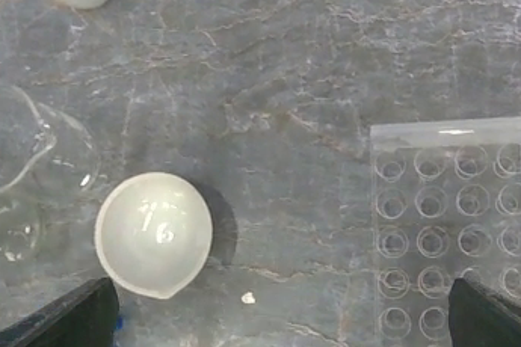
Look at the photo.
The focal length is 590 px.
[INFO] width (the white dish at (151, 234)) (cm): 6.4
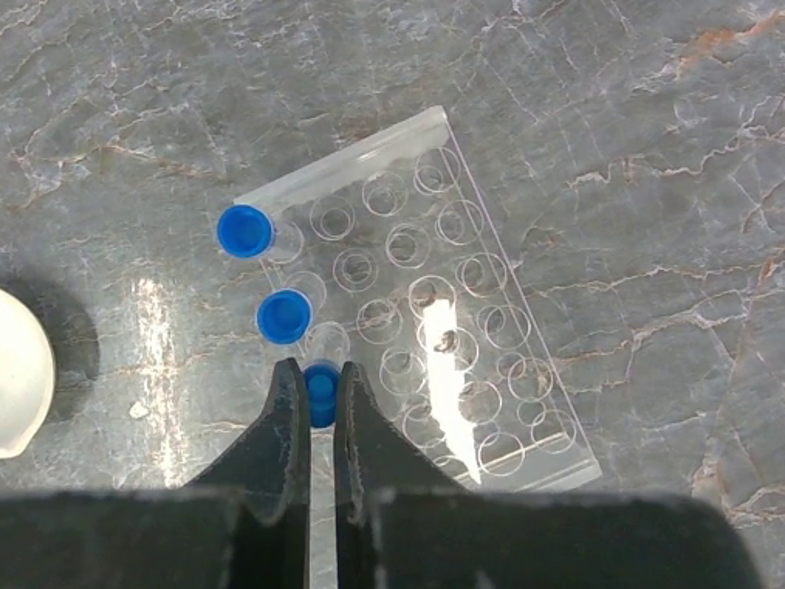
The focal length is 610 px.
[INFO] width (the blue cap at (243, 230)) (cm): 1.3
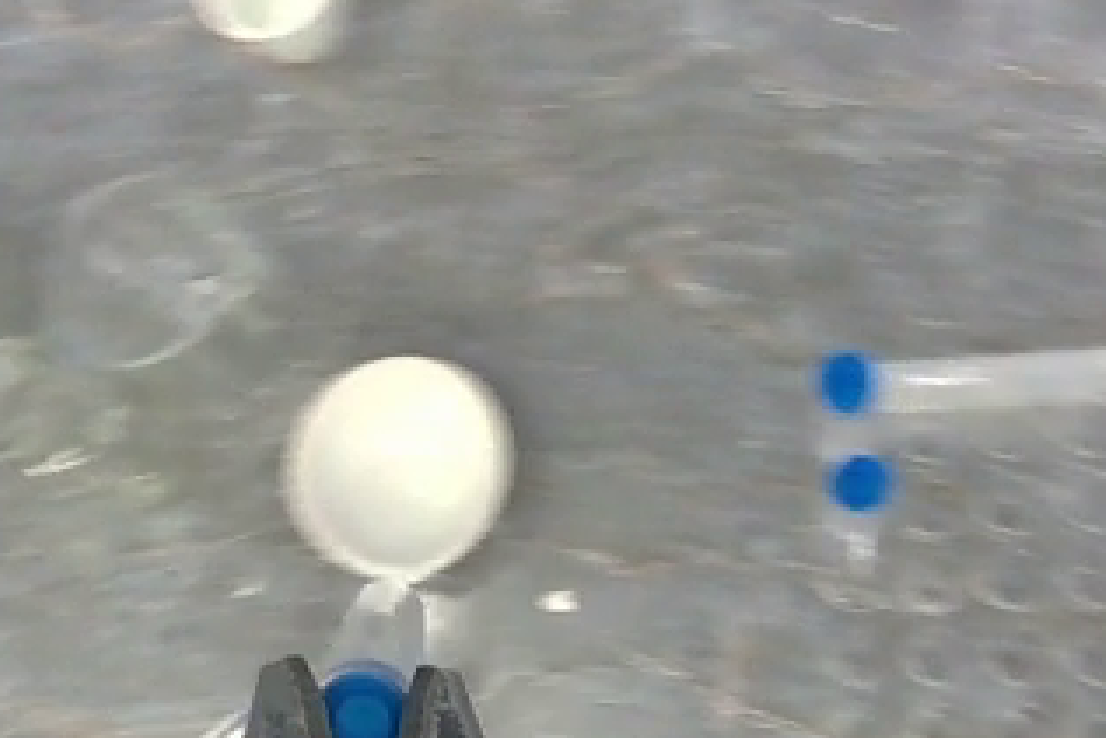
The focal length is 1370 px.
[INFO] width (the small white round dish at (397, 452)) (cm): 6.9
